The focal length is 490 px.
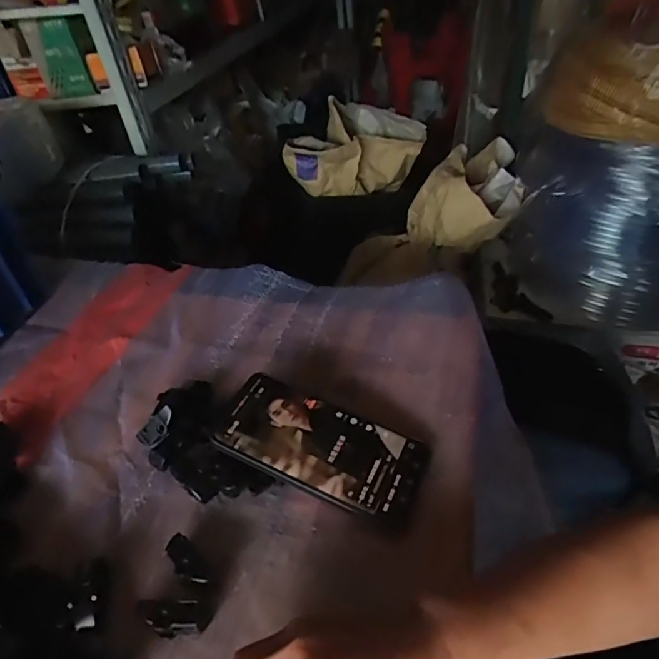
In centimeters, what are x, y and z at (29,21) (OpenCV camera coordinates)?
(-55.8, -57.2, 91.1)

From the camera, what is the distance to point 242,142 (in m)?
1.285

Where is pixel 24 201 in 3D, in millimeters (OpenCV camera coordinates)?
(-497, -209, 798)

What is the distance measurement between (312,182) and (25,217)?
0.594 metres

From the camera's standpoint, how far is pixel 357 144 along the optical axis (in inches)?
42.31

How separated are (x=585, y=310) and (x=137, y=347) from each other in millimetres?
716

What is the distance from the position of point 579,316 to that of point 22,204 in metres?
0.950

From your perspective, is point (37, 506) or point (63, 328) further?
point (63, 328)

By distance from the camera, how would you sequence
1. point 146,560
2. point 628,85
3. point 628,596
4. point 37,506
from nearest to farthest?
point 628,596, point 146,560, point 37,506, point 628,85

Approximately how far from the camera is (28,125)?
2.624ft

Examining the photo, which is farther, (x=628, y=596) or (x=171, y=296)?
(x=171, y=296)

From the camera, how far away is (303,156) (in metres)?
1.079

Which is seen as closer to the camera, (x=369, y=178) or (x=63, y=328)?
(x=63, y=328)

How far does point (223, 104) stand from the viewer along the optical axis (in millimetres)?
1296

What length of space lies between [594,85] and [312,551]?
69.4 centimetres

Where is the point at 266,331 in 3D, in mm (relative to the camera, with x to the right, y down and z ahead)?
(-68, 2, 530)

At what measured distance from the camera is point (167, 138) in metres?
1.141

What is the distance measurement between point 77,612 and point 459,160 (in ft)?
2.657

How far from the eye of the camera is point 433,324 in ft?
1.665

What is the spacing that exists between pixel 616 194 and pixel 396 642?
27.88 inches

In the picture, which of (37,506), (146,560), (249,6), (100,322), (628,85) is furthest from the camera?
(249,6)

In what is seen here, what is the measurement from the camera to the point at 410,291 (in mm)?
553

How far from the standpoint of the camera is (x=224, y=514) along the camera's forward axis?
0.376 m
